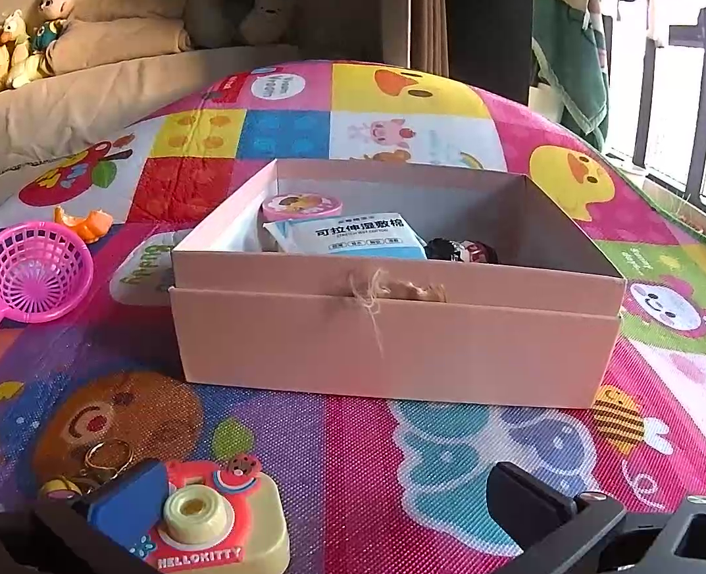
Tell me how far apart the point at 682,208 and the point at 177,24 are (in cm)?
245.3

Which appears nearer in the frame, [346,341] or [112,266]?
[346,341]

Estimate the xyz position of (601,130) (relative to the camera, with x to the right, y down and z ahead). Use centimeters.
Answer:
(79.0, -51.9, 137.7)

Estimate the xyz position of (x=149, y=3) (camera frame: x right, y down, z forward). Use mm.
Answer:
(-578, -862, 1191)

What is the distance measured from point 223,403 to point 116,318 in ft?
0.38

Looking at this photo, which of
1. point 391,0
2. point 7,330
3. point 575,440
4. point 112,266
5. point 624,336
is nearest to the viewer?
point 575,440

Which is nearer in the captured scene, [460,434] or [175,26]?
[460,434]

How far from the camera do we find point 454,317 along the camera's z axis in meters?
0.20

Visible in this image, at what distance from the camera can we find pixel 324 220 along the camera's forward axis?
0.27 meters

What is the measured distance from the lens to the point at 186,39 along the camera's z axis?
3.898ft

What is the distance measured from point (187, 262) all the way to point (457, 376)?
126mm

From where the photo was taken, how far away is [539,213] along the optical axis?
0.31m

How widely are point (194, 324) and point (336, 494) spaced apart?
9.7 cm

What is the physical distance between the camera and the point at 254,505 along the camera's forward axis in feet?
0.45

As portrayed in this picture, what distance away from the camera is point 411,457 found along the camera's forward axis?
0.19 metres

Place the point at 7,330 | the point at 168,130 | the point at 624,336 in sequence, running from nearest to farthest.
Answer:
the point at 7,330, the point at 624,336, the point at 168,130

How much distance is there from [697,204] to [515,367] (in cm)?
271.6

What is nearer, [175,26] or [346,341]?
[346,341]

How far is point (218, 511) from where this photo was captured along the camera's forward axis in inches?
5.03

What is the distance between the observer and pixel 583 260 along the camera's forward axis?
0.764ft

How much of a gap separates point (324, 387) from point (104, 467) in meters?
0.10

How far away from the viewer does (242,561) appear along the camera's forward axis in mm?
121

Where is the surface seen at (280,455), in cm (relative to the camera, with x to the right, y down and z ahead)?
(-2.9, 6.7, 18.5)
